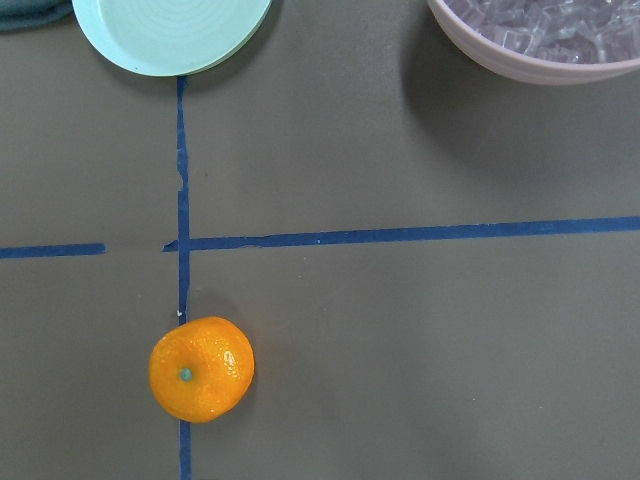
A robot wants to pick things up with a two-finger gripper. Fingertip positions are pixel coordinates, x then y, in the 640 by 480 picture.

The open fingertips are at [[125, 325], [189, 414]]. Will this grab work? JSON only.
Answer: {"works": false, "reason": "finger_hits_object"}

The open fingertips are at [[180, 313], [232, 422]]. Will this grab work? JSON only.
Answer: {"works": true}

